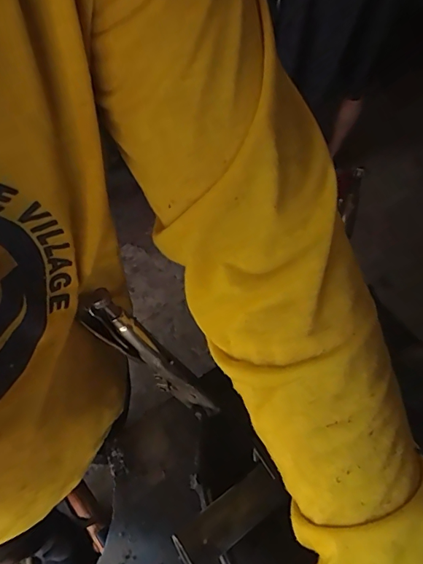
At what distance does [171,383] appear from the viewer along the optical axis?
354mm

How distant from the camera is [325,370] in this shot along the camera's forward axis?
20.9cm

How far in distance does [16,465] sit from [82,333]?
0.094 m

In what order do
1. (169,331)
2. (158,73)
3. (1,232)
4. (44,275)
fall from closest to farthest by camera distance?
(158,73) < (1,232) < (44,275) < (169,331)

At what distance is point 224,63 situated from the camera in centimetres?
18.3

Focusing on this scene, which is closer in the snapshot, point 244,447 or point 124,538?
point 124,538

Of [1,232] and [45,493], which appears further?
[45,493]

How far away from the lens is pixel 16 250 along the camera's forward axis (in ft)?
0.727

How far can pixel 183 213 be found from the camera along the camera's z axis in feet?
0.698

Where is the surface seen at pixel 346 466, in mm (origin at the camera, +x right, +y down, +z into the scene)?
(68, 93, 215)

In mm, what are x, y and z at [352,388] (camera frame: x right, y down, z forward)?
(70, 53, 212)

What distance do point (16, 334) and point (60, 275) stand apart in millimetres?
42

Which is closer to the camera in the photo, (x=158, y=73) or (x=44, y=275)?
(x=158, y=73)

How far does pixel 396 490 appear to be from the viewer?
0.710 feet

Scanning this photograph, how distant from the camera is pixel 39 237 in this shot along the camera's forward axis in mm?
223

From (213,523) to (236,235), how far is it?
237mm

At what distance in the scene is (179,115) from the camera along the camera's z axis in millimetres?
181

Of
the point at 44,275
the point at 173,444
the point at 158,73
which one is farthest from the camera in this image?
the point at 173,444

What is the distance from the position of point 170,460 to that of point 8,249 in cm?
25.3

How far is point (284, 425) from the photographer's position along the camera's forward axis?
0.225 metres

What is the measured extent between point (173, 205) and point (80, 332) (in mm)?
139

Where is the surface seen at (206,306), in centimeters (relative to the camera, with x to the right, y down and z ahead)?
(-0.3, 1.4, 24.2)

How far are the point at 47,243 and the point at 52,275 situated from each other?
3.0 centimetres
